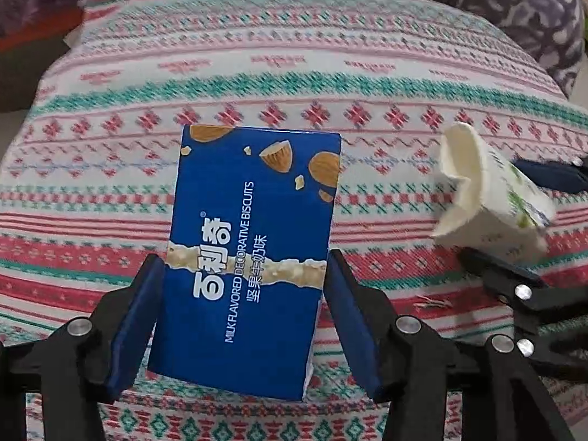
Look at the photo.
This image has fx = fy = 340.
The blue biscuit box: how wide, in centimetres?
Around 5 cm across.
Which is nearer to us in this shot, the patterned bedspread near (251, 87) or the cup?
Going with the cup.
